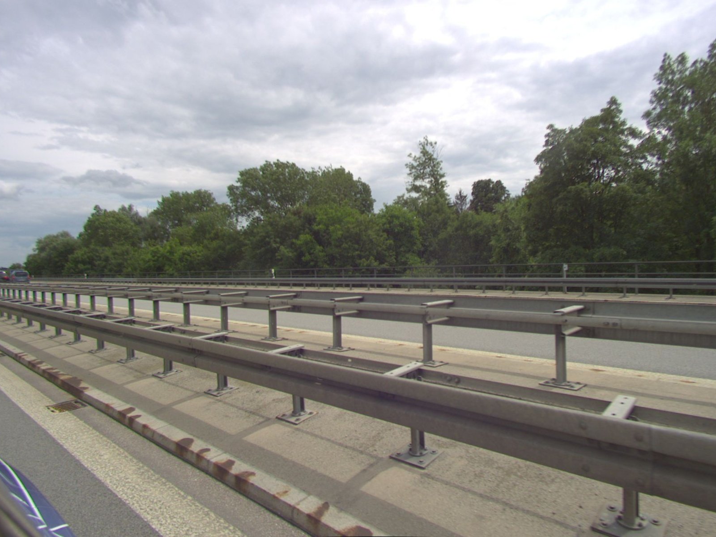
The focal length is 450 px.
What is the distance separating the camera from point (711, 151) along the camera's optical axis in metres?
21.5

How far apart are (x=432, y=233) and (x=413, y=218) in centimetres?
404

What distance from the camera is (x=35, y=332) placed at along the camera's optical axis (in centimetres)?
1048

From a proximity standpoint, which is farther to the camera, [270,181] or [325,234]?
[270,181]

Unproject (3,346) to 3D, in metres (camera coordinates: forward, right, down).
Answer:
(9.14, -7.01, 1.49)

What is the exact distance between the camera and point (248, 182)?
61.3m

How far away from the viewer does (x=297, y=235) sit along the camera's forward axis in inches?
1904

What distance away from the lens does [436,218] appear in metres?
49.1

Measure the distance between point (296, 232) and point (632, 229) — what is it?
33872 mm

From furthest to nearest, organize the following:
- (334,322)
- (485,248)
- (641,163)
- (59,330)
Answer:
(485,248), (641,163), (59,330), (334,322)

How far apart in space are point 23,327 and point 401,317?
422 inches

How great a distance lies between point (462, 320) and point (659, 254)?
2382 centimetres

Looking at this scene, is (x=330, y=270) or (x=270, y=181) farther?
(x=270, y=181)

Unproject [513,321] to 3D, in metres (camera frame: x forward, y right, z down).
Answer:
(4.17, 1.47, 0.48)

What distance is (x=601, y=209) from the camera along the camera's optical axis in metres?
25.2

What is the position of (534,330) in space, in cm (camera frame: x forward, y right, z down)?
(400, 161, 54)

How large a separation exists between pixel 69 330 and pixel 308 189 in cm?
5260

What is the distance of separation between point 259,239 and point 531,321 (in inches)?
1973

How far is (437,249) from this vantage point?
45.2 m

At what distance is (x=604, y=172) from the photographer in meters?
24.8

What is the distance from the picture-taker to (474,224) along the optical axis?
137 ft

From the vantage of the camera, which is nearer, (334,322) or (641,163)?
(334,322)

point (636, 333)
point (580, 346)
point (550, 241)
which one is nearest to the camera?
point (636, 333)
